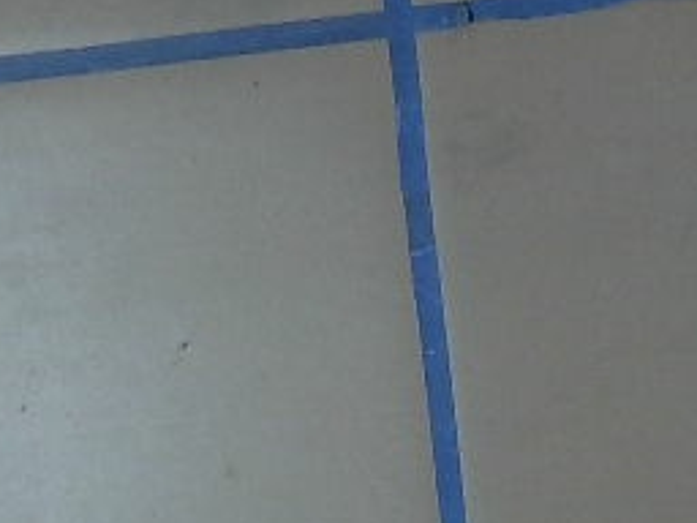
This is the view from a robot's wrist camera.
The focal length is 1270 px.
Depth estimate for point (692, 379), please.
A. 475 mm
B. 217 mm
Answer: A.
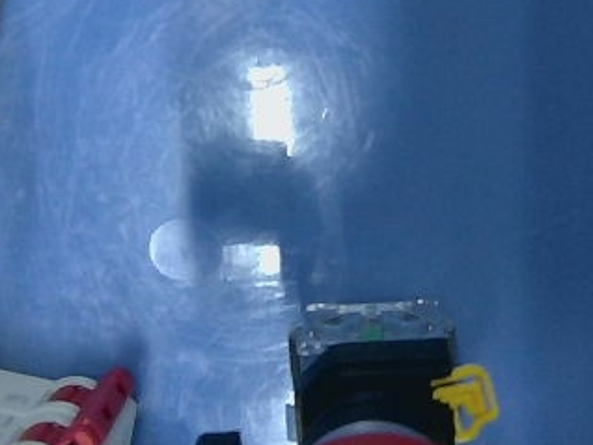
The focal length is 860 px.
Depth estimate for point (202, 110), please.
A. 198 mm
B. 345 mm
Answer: A.
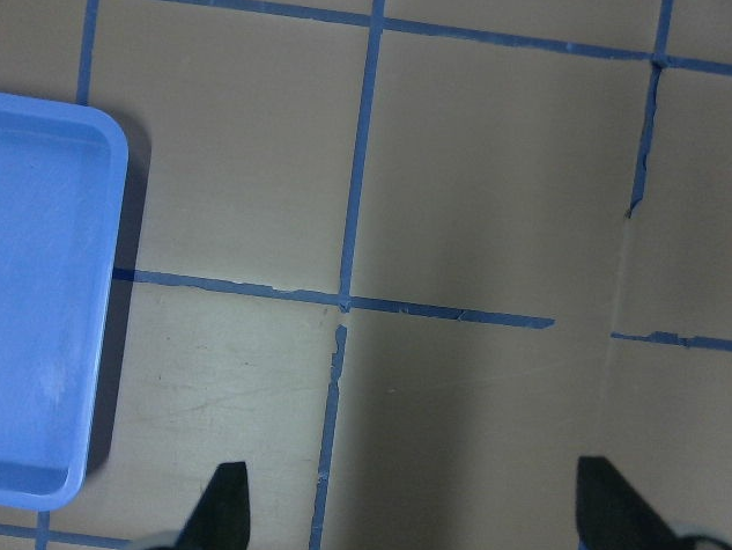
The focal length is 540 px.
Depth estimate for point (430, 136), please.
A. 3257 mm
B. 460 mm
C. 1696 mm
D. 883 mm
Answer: B.
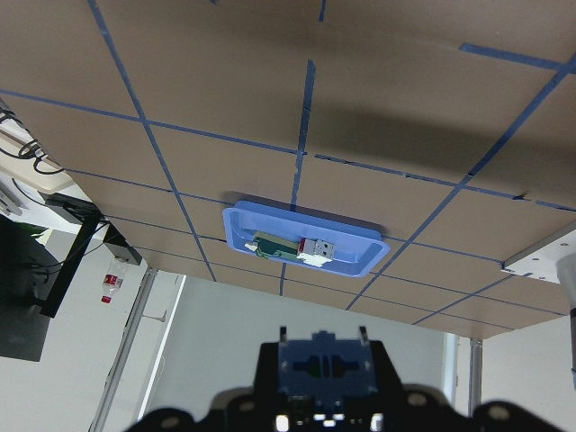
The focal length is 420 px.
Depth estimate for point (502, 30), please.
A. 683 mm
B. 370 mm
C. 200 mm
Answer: B.
